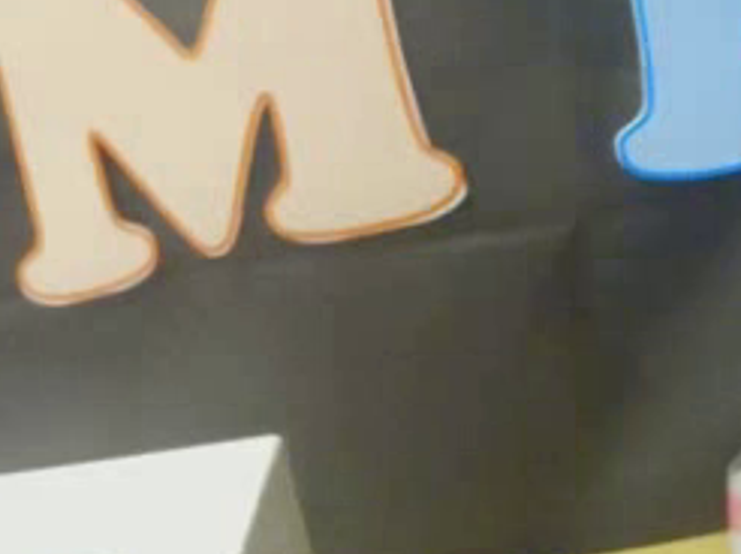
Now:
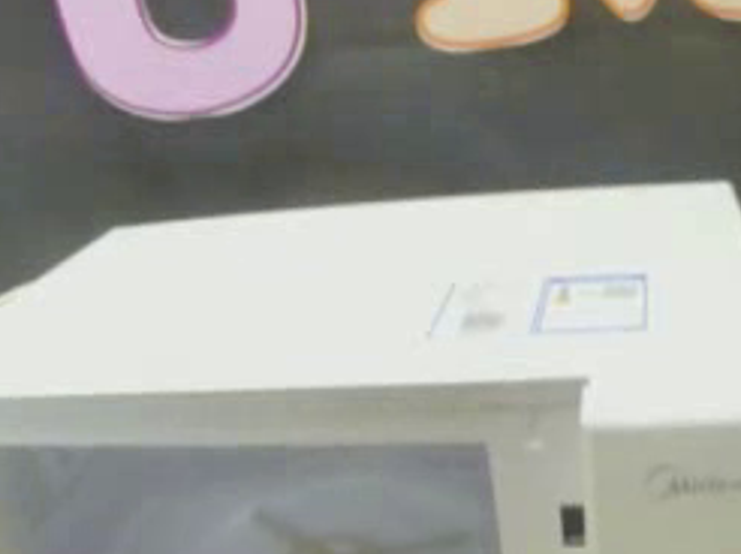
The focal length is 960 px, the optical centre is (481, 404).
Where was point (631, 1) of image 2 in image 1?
[213, 236]
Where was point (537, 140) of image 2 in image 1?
[151, 381]
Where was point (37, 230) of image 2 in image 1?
out of view
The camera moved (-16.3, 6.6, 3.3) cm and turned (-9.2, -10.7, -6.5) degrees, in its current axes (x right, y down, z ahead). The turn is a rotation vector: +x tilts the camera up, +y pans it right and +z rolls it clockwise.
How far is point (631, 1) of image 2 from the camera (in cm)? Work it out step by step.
Same point in image 1: (213, 236)
Lens distortion: too large to triangulate
Depth by eye: about 65.2 cm
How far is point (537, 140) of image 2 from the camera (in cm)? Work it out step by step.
Same point in image 1: (151, 381)
Lens distortion: too large to triangulate
Depth by eye: about 72.7 cm
